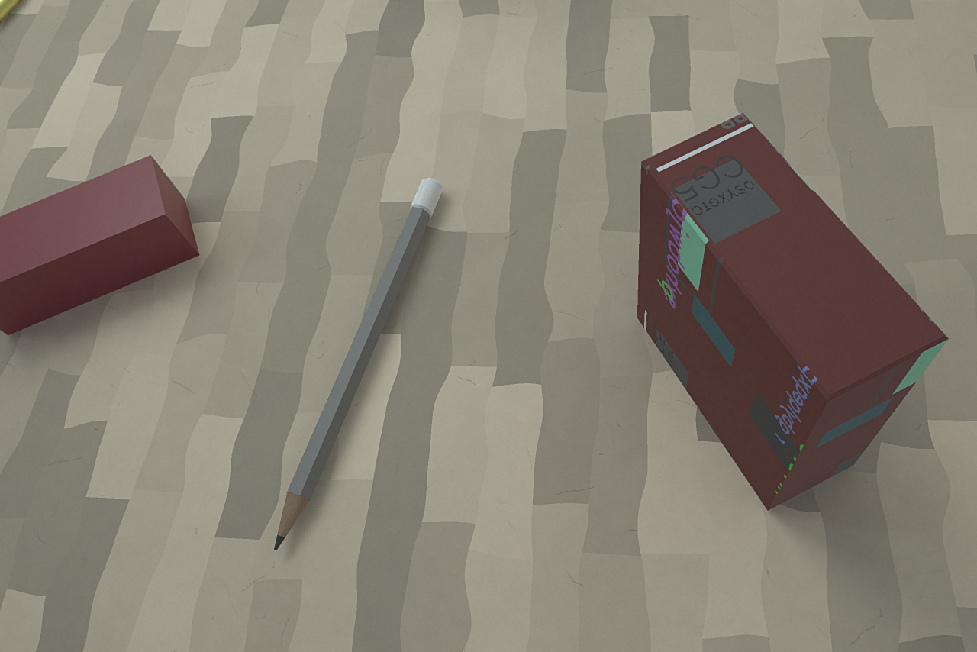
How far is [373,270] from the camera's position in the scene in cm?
28.9

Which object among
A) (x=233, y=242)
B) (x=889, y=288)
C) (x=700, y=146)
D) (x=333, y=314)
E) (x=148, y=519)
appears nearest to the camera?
(x=889, y=288)

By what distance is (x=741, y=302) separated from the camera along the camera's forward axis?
178mm

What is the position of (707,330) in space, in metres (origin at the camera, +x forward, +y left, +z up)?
(0.206, -0.056, -0.001)

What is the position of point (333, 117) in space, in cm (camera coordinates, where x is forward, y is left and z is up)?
(32.9, 6.3, 8.5)

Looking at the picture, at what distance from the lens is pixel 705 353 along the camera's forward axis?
21.6cm

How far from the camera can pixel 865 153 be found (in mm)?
282

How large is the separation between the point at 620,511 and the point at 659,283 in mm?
67

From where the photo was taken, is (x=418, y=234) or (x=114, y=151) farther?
(x=114, y=151)

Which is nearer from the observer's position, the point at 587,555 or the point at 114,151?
the point at 587,555

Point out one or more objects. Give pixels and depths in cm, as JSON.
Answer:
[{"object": "box", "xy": [772, 310], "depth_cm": 17.1}]

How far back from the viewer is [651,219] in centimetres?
20.8

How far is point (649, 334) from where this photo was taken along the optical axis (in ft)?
0.85

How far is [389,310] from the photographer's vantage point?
27.5 cm

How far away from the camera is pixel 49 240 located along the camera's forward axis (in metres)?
0.28

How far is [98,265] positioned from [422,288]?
118 millimetres

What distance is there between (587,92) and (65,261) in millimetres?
202
